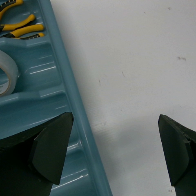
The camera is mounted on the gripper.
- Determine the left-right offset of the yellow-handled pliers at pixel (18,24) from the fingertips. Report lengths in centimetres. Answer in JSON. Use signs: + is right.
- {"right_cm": -24.2}
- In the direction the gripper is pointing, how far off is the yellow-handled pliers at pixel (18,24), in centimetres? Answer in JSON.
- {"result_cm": 29.7}
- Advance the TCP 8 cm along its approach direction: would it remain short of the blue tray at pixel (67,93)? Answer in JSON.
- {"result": true}
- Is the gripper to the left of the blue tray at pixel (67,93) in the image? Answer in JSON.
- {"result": false}
